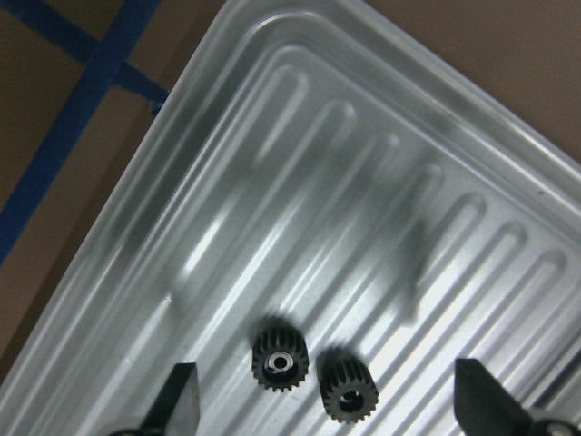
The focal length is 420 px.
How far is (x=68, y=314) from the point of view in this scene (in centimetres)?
15.9

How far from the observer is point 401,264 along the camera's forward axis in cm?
16.2

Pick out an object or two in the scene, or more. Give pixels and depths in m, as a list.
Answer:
- ribbed silver metal tray (271, 110): 0.148 m

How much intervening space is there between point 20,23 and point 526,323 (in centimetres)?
21.6

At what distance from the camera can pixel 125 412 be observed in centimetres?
17.2

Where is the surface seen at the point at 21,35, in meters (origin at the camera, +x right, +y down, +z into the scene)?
(-0.091, -0.061, 0.141)

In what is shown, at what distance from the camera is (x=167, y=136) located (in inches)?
5.68

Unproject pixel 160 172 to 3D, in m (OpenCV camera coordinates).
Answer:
(-0.047, -0.016, 0.150)

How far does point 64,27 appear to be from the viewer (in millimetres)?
141

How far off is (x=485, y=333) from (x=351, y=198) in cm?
7.8

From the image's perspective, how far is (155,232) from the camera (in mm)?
156

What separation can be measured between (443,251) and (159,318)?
0.368ft

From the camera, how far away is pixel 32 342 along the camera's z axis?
0.152m

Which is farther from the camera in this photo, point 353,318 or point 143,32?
point 353,318

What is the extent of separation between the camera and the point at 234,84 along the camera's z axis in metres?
0.145

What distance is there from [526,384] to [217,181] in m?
0.151

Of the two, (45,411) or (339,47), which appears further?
(45,411)
